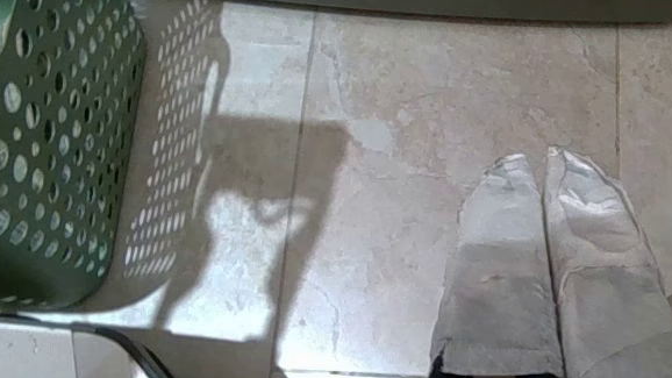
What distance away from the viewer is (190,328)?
0.752 m

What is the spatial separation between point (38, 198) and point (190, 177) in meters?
0.215

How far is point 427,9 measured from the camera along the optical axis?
0.791 m

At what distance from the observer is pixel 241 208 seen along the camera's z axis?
0.781 m

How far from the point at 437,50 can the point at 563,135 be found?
16.5cm

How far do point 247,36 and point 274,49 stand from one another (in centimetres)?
3.4

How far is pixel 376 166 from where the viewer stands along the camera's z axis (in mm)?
779

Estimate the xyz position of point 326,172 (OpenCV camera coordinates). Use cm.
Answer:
(-0.9, -1.8, 78.3)

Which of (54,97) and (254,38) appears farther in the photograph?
(254,38)

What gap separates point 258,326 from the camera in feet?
2.446

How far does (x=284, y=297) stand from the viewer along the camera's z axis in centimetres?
75.0

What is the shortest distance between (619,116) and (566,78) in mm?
71

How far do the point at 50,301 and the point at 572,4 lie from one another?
0.572m

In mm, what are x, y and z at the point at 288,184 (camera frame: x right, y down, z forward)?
(-46, -6, 783)

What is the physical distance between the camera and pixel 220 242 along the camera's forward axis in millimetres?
774

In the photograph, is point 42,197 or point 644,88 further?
point 644,88

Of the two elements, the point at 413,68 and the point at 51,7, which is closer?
the point at 51,7

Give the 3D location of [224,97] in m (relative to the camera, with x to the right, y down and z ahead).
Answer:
(-0.113, -0.097, 0.819)

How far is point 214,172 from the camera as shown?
0.796 m

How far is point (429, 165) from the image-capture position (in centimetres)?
77.2
